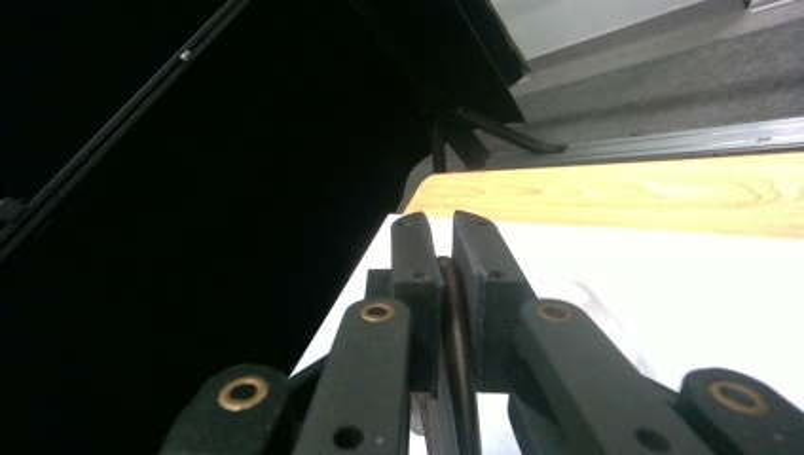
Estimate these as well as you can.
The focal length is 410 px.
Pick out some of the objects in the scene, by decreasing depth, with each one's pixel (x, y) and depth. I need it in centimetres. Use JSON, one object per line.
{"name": "black metal stand", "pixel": [435, 44], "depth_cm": 132.2}
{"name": "white board", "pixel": [674, 304], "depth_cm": 31.0}
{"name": "black metal stand", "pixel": [429, 334], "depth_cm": 9.9}

